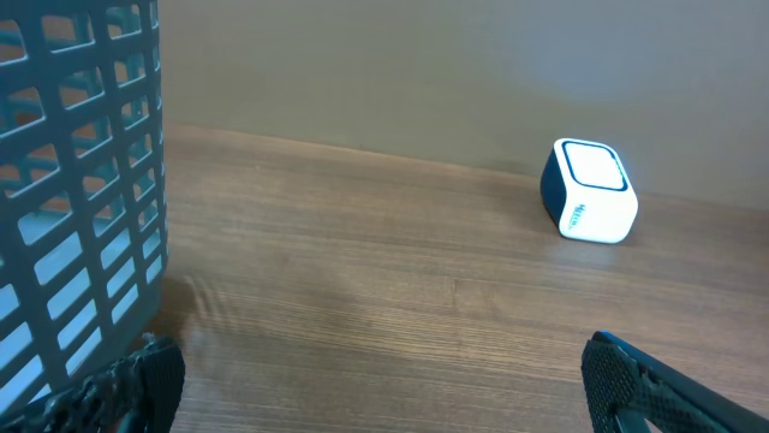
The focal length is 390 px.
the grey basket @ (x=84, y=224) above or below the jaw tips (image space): Above.
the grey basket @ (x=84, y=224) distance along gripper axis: 0.096 m.
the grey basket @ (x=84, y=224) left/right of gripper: Left.
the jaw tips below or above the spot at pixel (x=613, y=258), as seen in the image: Below.
